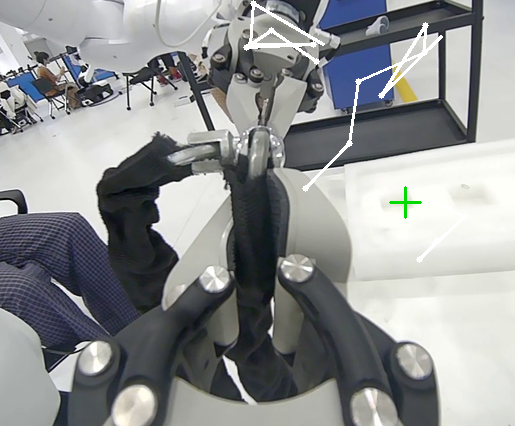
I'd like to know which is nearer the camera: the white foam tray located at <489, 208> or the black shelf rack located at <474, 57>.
white foam tray
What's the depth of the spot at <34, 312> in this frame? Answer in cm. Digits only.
77.9
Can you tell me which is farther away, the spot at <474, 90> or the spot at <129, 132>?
spot at <129, 132>
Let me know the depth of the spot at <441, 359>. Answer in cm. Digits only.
29.9
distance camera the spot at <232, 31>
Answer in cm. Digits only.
22.8
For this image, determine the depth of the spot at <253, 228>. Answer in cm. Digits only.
10.8
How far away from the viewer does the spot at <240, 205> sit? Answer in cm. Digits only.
10.9
